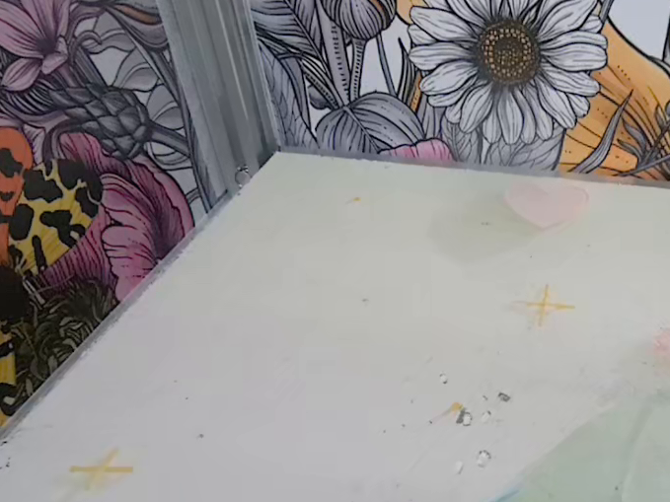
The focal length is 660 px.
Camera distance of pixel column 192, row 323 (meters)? Its depth is about 0.352 m.
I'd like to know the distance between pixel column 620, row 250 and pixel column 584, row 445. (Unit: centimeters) That's roughly 13.2 cm.
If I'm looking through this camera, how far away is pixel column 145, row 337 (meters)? Roughly 0.349 m from the viewpoint.
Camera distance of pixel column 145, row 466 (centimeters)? Approximately 28.4 cm.
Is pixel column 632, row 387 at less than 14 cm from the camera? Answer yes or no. no
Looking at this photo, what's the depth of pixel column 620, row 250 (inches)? It's 13.3 in away.
